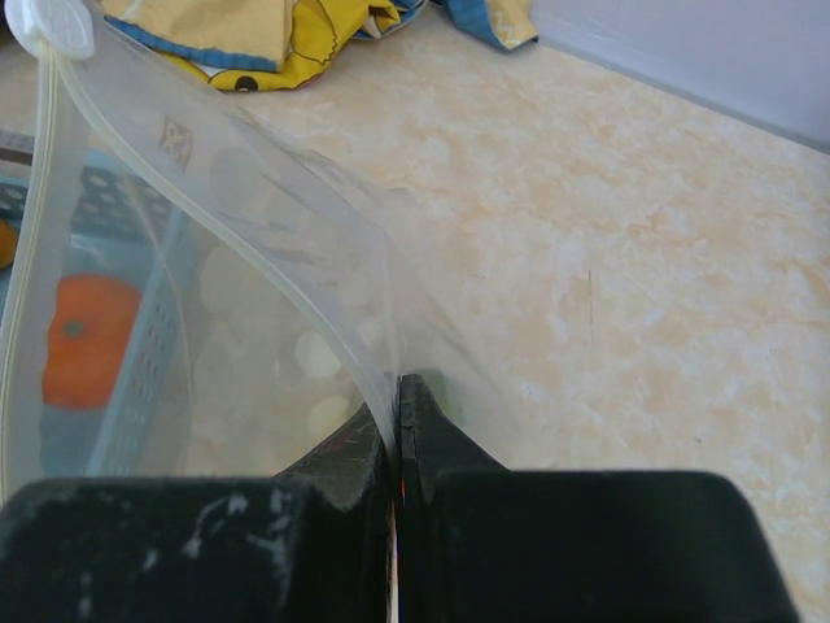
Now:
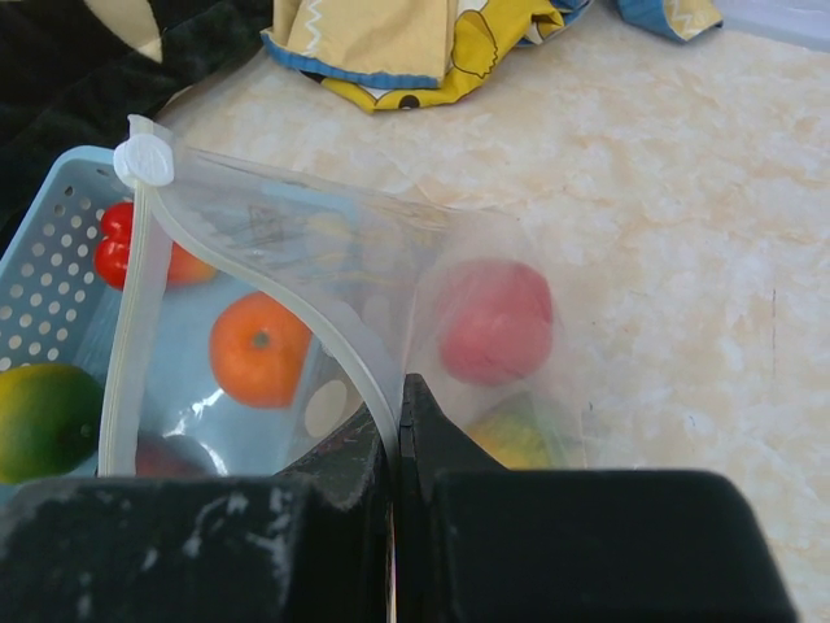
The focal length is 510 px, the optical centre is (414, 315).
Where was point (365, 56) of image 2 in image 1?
[195, 29]
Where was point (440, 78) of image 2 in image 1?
[279, 61]
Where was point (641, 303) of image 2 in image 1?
[480, 284]
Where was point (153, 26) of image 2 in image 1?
out of view
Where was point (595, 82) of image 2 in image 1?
[432, 79]
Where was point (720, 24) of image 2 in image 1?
[536, 38]
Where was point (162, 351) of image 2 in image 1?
out of view
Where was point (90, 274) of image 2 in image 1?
out of view
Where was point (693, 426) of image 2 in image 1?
[529, 395]
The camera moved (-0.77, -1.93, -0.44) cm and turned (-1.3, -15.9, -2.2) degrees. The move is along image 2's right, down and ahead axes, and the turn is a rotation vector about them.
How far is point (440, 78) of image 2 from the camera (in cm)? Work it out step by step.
Same point in image 1: (279, 61)
Lens distortion: small
Without the rotation = (279, 61) rotated by (1.3, 15.9, 2.2) degrees = (433, 52)
Shift in y = 52 - 78 = -26 px
Pixels from centre = 52 - 315 = -263 px
Depth = (focal length * move down - pixels from centre * move ahead) / shift = (510 * (-1.93) - (-263) * (-0.44)) / (-26) = (-984.3 - 115.72) / (-26) = -1100.02 / (-26) = 42.3 cm
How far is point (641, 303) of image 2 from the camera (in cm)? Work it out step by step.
Same point in image 1: (480, 284)
Lens distortion: small
Without the rotation = (480, 284) rotated by (1.3, 15.9, 2.2) degrees = (635, 275)
Shift in y = 275 - 303 = -28 px
Pixels from centre = 275 - 315 = -40 px
Depth = (focal length * move down - pixels from centre * move ahead) / shift = (510 * (-1.93) - (-40) * (-0.44)) / (-28) = (-984.3 - 17.6) / (-28) = -1001.9 / (-28) = 35.8 cm
